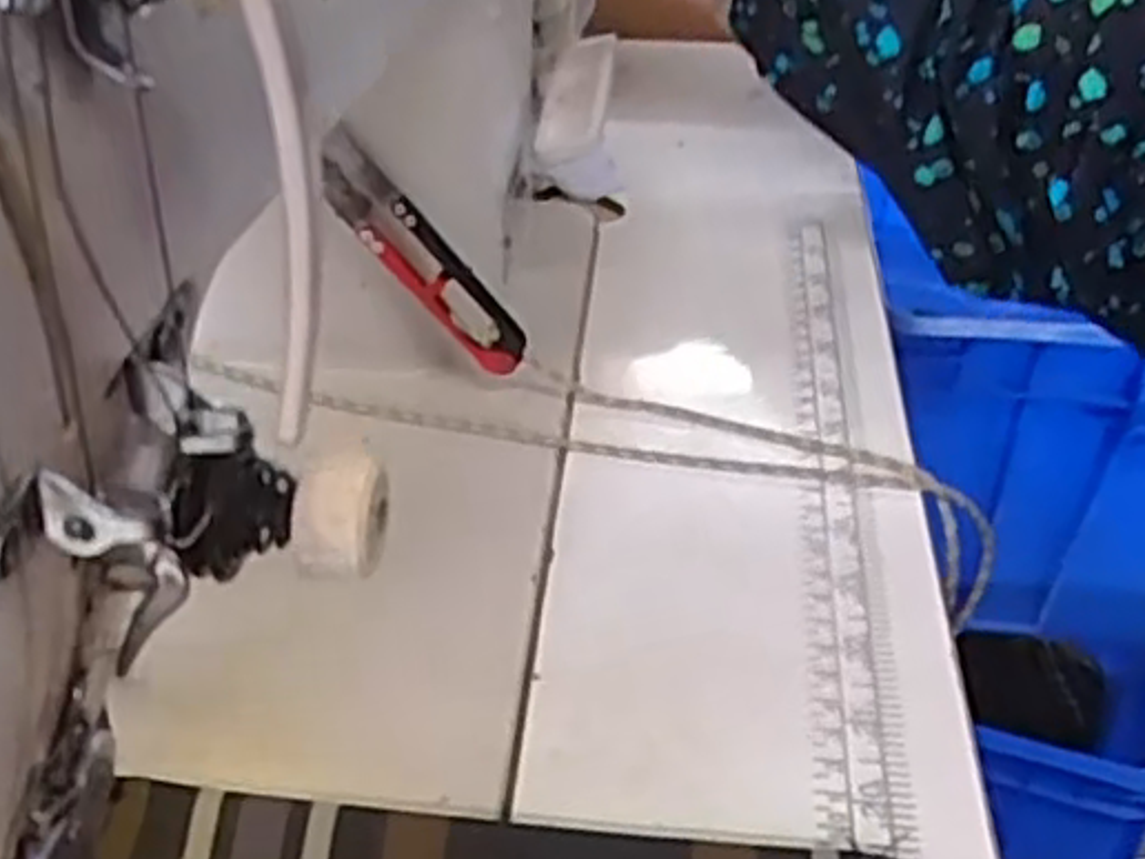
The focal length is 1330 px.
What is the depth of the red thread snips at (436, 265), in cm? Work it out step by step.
Opposite edges: (322, 148), (520, 366)
True size ≈ 9.6 cm
Size in the image = √((520 - 322)² + (366 - 148)²) = 294 px
Distance from the camera = focal length × true size / size in the image = 1330 × 9.6 / 294 = 43.4 cm
